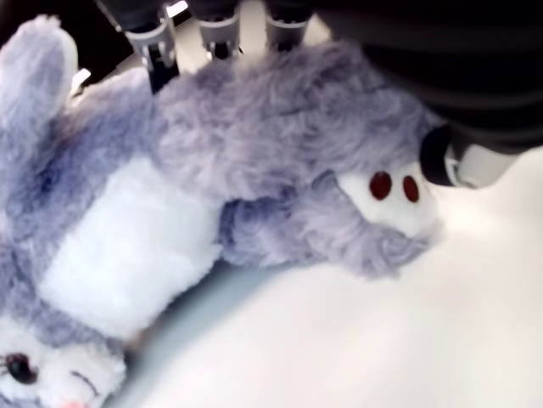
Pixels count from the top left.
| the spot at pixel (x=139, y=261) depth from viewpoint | 5.1 inches |
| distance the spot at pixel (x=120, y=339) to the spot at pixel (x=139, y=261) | 1.9 inches |
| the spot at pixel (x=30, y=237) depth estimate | 4.8 inches |
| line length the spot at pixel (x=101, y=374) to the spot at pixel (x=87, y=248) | 2.4 inches |
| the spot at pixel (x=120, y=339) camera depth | 5.7 inches |
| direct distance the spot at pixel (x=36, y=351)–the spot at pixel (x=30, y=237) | 2.1 inches |
